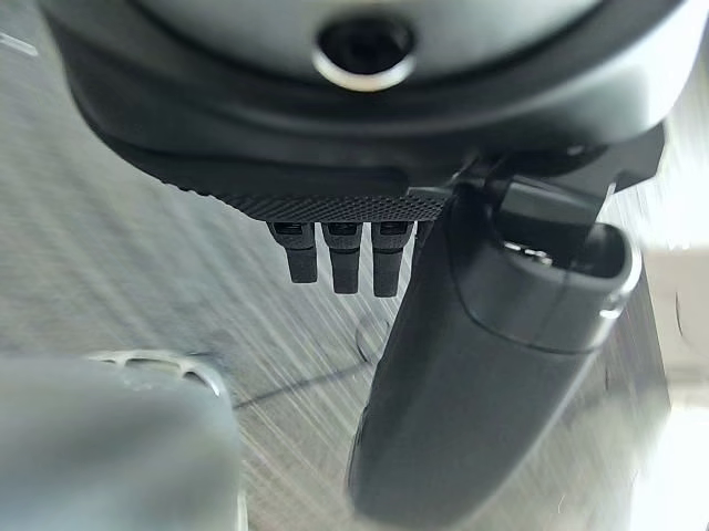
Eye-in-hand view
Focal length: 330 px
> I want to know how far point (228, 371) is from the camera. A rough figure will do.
61 centimetres
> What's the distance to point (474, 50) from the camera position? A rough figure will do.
4 centimetres
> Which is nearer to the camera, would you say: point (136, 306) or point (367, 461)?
Point (367, 461)
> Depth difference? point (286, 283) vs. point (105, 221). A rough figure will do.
15 centimetres
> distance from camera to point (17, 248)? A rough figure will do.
46 centimetres
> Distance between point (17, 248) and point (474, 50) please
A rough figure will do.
65 centimetres
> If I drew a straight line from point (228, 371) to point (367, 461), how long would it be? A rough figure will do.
59 centimetres
